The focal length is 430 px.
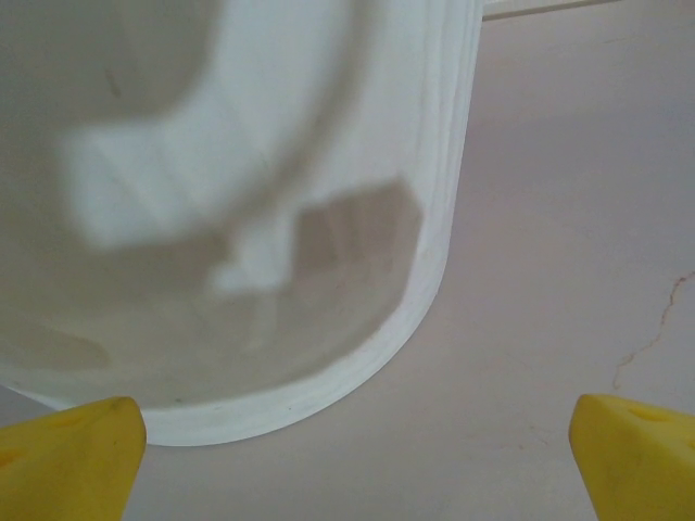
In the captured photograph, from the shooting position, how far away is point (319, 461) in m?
0.154

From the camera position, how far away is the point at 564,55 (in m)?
0.315

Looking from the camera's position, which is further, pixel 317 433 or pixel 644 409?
pixel 317 433

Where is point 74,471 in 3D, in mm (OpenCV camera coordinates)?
(-48, 37, 74)

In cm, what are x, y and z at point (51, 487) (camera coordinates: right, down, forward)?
(-4.8, 3.7, 6.8)

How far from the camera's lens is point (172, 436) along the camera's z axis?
15.4 centimetres

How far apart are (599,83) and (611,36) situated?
2.83 inches

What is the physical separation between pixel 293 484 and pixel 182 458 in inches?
1.78

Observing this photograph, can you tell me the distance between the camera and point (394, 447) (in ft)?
0.502

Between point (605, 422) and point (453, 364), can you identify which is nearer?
point (605, 422)

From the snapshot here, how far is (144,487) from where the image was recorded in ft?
0.514

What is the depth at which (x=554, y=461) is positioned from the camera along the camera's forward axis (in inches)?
5.61

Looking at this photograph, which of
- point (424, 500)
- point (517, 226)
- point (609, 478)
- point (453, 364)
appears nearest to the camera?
point (609, 478)

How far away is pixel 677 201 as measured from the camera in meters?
0.209

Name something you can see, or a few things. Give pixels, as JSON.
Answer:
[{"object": "bin", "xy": [272, 271]}]

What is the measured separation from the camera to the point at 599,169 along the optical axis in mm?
231

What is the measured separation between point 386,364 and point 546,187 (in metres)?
0.134

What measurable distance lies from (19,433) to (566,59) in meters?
0.368
